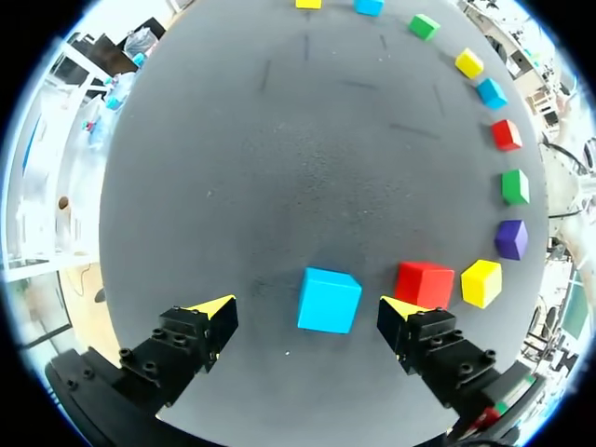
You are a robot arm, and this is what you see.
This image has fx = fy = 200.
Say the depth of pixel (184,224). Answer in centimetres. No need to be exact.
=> About 12 cm.
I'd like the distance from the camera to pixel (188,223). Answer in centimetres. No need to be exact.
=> About 12 cm.
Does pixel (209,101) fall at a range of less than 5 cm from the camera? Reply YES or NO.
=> NO.
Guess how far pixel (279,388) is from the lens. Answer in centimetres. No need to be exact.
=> About 13 cm.
